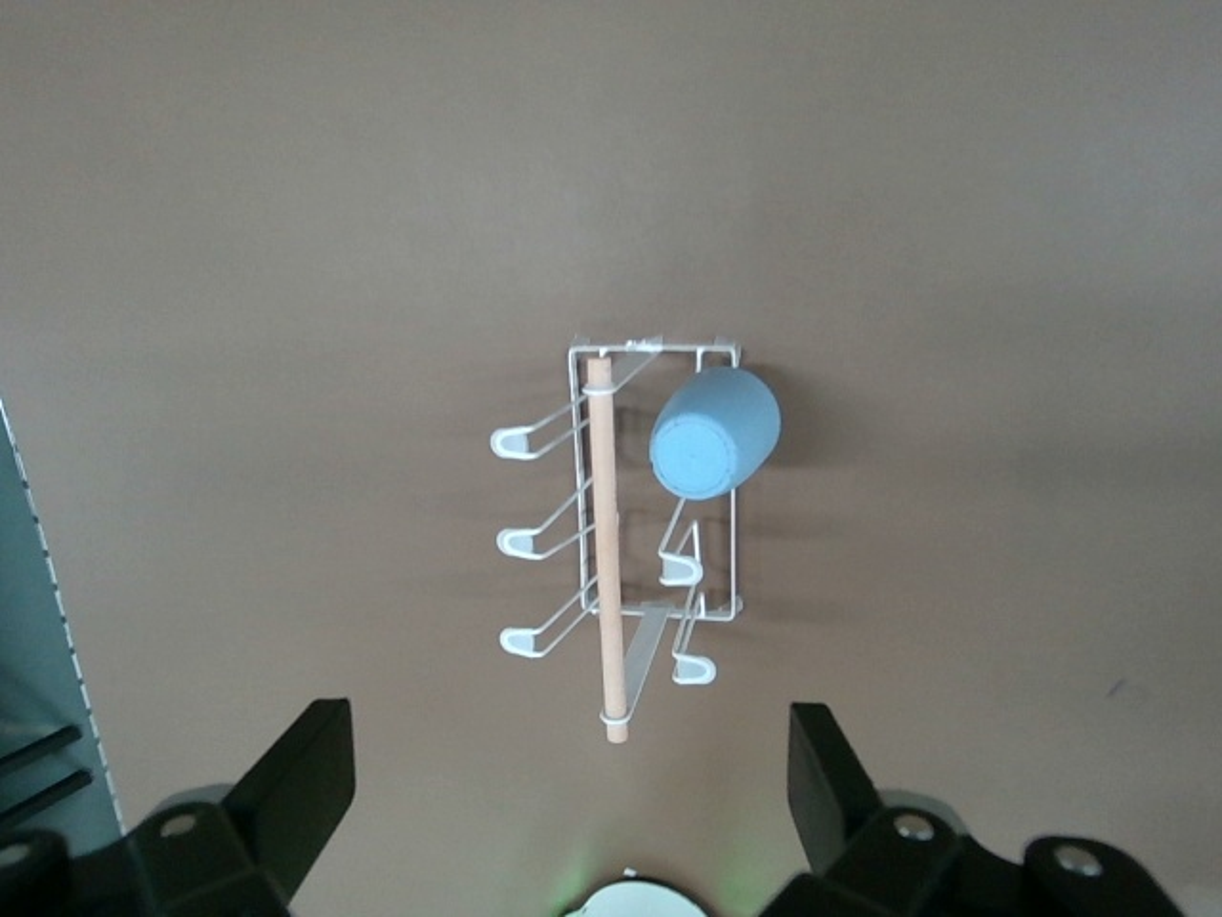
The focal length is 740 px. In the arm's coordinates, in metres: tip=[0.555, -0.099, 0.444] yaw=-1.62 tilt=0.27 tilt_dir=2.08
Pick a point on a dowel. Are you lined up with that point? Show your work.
Dowel: pixel (600, 363)
Going straight down, the gripper lands at: (708, 466)
Gap right in the image ~ -0.060 m
Gap up in the image ~ 0.059 m
Image right, in the arm's axes = (cos(yaw), sin(yaw)) = (cos(-1.62), sin(-1.62)) = (-0.049, -0.999)
Image up, in the arm's axes = (-sin(yaw), cos(yaw)) = (0.999, -0.049)
Move = gap right * image right + gap up * image up = -0.060 * (-0.049, -0.999) + 0.059 * (0.999, -0.049) = (0.062, 0.057) m
Goal = tip + move = (0.555, -0.099) + (0.062, 0.057) = (0.617, -0.042) m
Length of the move = sqrt(0.062**2 + 0.057**2) = 0.084 m
Lined up (within 0.02 m)? 0.084 >= 0.02, so no
